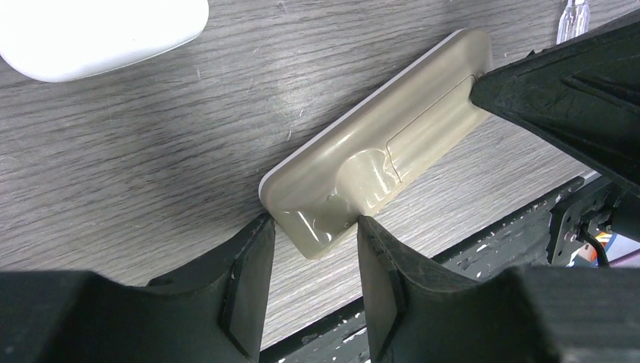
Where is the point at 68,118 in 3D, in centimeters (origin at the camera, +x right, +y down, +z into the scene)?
(-8.0, -2.0, 10.3)

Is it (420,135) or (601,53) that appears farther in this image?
(420,135)

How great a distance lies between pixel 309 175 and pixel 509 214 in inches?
8.02

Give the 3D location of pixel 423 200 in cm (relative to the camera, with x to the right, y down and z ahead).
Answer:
(6.3, 1.2, 20.0)

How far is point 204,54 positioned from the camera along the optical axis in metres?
0.114

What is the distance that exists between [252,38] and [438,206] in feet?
0.496

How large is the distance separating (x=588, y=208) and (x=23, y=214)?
0.400 metres

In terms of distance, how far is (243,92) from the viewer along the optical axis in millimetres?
125

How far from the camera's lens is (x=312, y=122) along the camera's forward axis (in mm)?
144

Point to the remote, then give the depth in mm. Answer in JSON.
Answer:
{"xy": [378, 151], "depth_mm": 142}

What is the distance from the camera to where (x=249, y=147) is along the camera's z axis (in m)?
0.134

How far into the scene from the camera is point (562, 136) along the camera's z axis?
0.427ft

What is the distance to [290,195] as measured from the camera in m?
0.134

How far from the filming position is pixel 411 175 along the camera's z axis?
0.511 feet

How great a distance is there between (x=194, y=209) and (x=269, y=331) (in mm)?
88

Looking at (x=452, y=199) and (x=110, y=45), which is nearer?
(x=110, y=45)

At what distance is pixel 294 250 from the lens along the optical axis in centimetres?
16.7

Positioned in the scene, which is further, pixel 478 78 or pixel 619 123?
pixel 478 78
